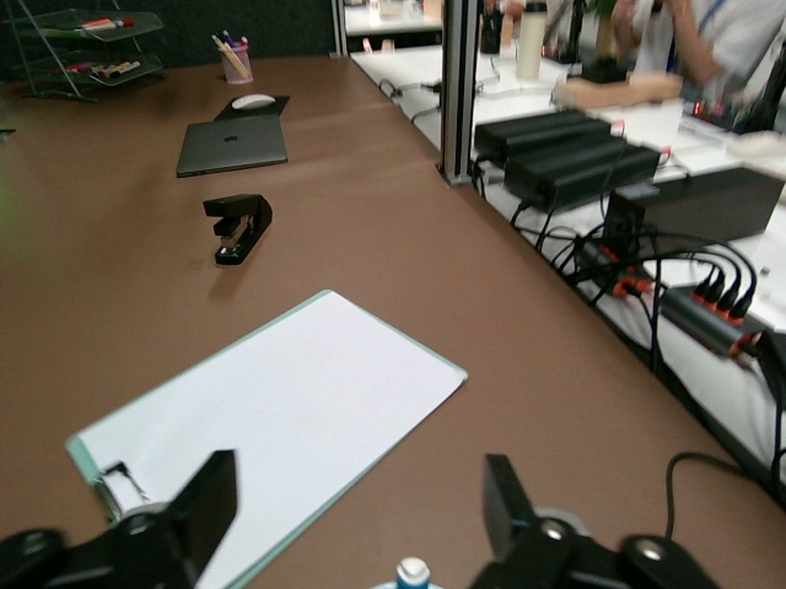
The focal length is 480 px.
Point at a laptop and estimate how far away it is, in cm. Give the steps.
Pixel: (247, 141)
Endpoints: (181, 151), (282, 137)
Apparent span = √((282 − 181)² + (151 − 137)²) = 102 px
Real span ≈ 21.0 cm
Depth = focal length × real span ÷ apparent span = 480 × 21.0 ÷ 102 = 98.8 cm
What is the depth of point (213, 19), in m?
1.580
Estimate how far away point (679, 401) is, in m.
0.447
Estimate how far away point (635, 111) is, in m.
1.146
